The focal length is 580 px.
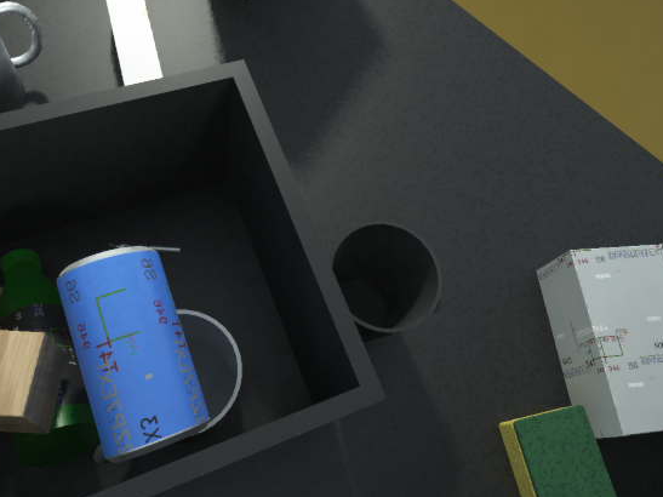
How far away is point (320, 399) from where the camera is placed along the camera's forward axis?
0.477 m

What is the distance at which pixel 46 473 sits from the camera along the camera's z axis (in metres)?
0.455

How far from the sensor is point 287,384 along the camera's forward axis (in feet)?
1.689

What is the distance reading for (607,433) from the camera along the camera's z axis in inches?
20.20

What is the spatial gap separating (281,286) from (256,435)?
0.167 m

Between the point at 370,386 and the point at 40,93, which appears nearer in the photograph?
the point at 370,386

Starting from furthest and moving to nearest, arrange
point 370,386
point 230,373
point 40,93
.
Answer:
point 40,93, point 230,373, point 370,386

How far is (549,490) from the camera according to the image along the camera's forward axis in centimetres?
49.5

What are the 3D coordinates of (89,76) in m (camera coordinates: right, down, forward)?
(-0.249, -0.176, 0.588)

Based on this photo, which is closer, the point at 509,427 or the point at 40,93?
the point at 509,427

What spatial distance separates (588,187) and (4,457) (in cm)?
62.3

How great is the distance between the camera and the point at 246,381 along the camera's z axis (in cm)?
50.9

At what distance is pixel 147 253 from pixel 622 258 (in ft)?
1.413

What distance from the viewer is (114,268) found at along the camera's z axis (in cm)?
35.0

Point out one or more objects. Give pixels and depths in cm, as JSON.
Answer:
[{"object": "can", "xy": [131, 352], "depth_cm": 34.1}, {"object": "box", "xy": [623, 338], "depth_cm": 52.5}, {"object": "cube", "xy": [1, 381], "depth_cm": 34.0}]

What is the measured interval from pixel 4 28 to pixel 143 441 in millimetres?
484

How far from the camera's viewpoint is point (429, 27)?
696mm

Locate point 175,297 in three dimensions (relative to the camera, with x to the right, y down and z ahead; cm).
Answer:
(-14.1, 4.4, 52.3)
